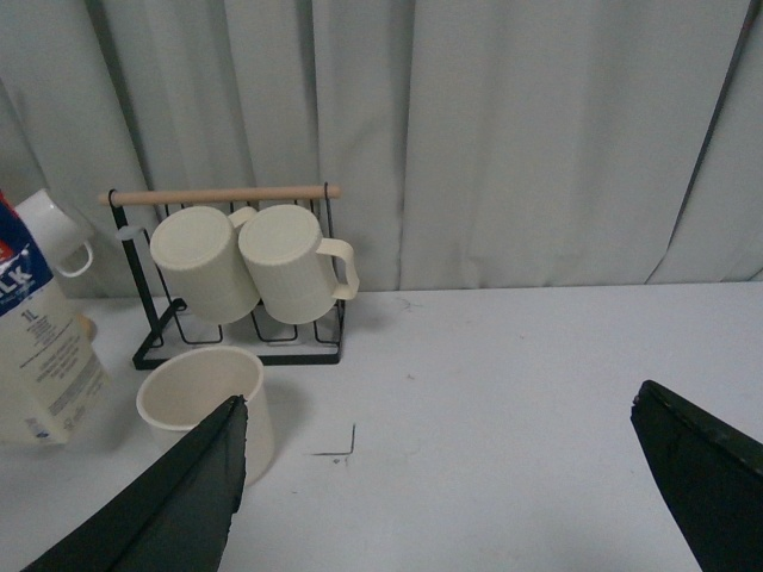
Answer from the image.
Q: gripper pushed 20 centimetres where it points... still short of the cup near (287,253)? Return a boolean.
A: True
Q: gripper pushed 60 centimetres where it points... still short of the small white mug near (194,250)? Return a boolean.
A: False
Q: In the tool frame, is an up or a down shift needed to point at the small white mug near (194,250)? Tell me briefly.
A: You'd move down.
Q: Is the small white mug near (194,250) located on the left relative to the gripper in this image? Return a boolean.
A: True
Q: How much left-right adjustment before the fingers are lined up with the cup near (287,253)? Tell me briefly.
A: It comes to 9.2 centimetres left.
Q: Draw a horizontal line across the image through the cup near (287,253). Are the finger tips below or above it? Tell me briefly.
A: In the image, the finger tips are below the cup near (287,253).
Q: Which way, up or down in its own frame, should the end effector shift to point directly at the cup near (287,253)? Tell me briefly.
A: Shift down.
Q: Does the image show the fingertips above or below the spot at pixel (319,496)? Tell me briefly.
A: In the image, the fingertips are above the spot at pixel (319,496).
